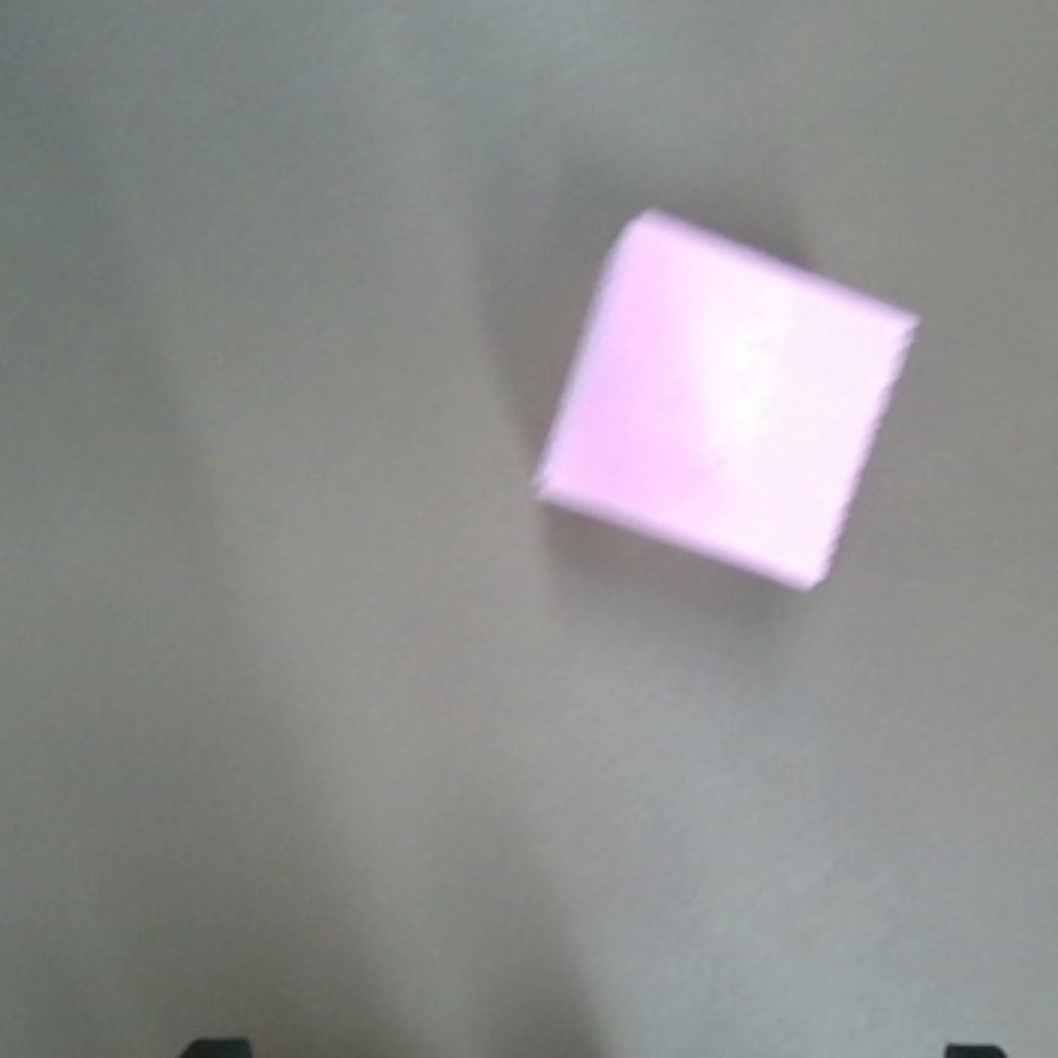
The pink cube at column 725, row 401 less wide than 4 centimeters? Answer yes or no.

no

